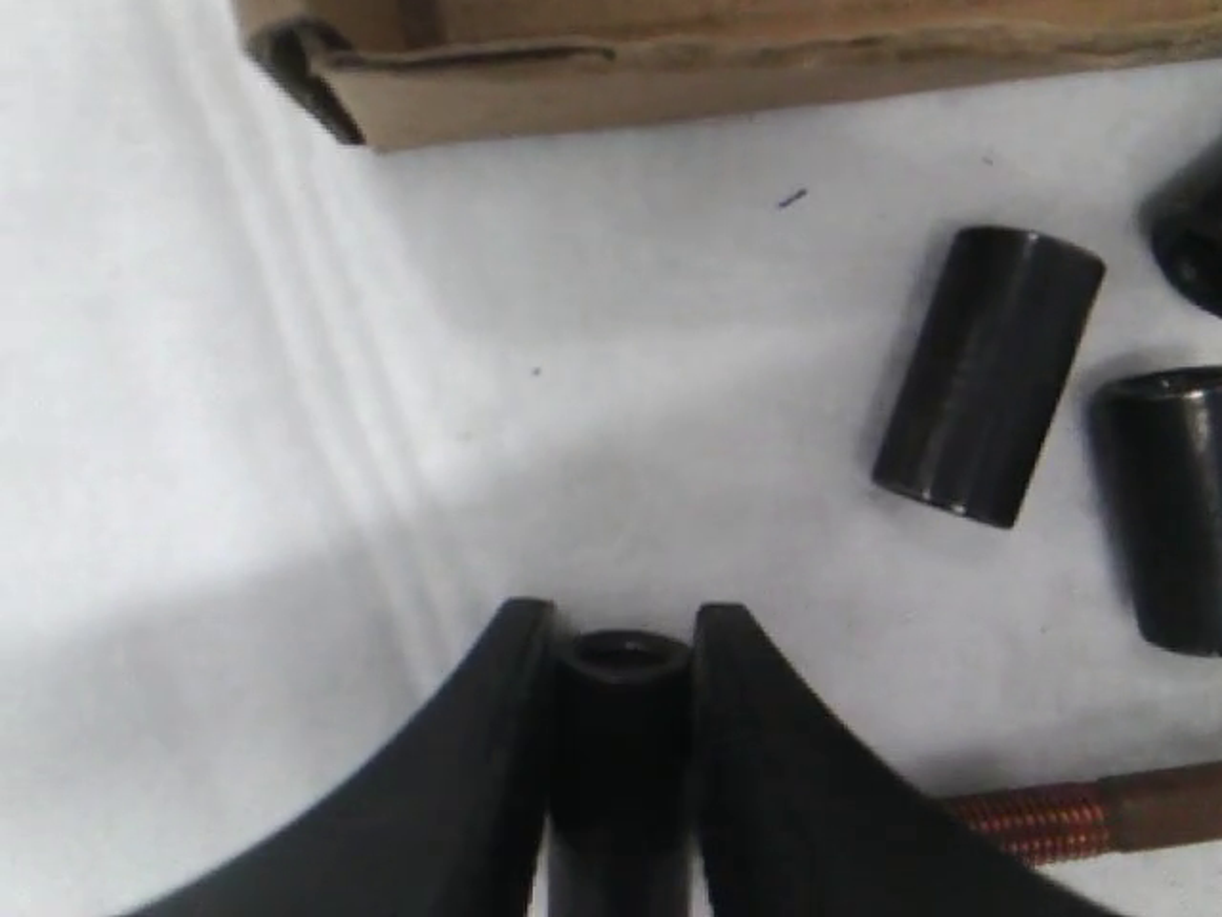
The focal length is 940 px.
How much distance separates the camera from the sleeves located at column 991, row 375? ~11.0 centimetres
